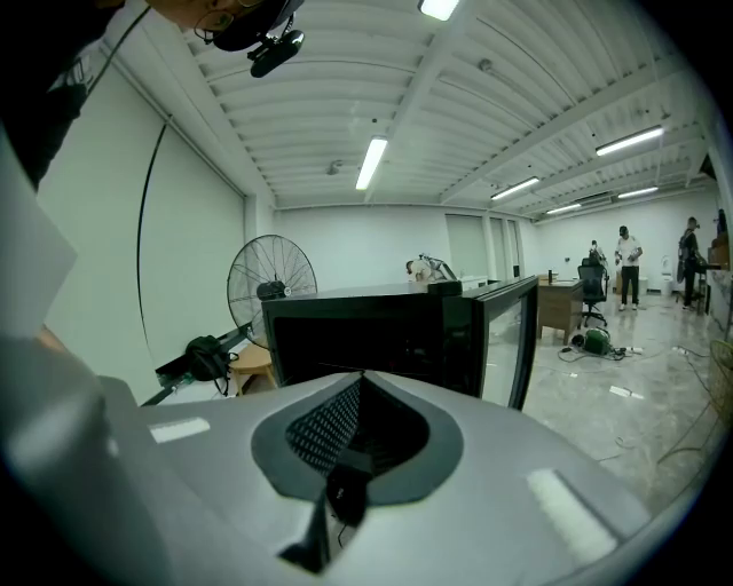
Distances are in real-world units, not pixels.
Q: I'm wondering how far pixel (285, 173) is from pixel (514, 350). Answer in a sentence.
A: The distance of pixel (514, 350) from pixel (285, 173) is about 325 centimetres.
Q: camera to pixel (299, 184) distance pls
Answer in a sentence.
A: Looking through the camera, pixel (299, 184) is about 273 centimetres away.
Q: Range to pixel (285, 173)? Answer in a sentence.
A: Pixel (285, 173) sits 231 centimetres from the camera.
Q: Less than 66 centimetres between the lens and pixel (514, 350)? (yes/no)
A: yes
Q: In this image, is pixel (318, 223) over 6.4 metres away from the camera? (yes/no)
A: no
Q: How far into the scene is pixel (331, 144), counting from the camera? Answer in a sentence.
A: Pixel (331, 144) is at a depth of 187 centimetres.
